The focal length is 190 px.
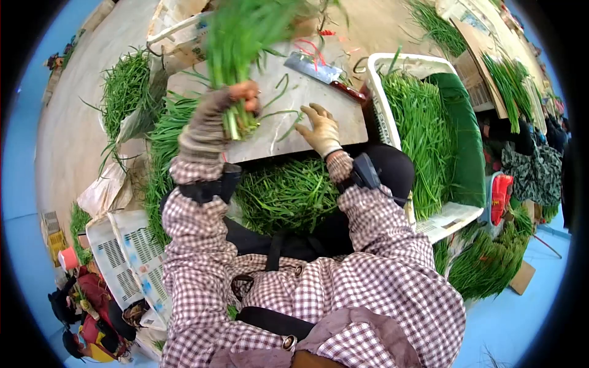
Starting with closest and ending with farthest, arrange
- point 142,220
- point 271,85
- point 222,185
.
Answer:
point 222,185 → point 271,85 → point 142,220

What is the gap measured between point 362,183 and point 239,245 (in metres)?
0.392

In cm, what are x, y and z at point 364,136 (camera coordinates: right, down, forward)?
(23.1, -15.2, 53.5)

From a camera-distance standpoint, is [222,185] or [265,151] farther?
[265,151]

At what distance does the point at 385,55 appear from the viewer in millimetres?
463

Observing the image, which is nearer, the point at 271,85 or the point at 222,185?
the point at 222,185

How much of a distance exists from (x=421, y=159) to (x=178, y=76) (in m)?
1.016

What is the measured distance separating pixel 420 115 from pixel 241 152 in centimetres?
68.5

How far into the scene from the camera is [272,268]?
0.384 m

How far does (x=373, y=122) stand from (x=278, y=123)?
353 millimetres

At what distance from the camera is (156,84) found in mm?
653

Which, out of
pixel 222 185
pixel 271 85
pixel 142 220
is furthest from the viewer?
pixel 142 220

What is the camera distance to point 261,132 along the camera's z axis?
0.549 m

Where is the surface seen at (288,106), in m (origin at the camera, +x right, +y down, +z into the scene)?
(-0.002, -0.244, 0.544)

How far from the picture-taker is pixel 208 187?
0.267 meters

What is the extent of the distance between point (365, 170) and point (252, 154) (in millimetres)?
344

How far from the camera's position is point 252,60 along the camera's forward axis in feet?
0.662

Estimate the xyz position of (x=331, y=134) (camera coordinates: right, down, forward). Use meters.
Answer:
(0.096, -0.116, 0.408)

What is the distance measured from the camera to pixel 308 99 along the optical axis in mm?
537

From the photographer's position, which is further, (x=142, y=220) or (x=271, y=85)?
(x=142, y=220)

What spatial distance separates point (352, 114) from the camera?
53.0cm

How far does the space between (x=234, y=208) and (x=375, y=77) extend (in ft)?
2.273

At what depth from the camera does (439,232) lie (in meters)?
0.542
